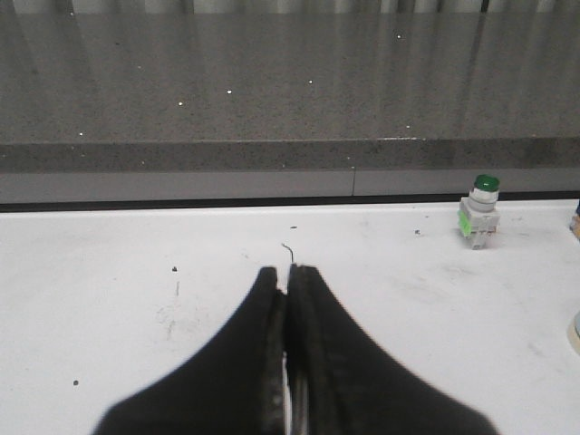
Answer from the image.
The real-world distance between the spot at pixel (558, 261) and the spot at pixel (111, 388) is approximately 45.5 cm.
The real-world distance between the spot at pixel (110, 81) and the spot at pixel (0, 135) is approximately 19.5 cm.
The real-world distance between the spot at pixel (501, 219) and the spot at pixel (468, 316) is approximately 17.4 cm.
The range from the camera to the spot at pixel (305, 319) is 9.1 cm.
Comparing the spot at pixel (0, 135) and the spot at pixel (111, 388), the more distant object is the spot at pixel (0, 135).
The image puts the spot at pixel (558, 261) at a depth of 48.0 cm.
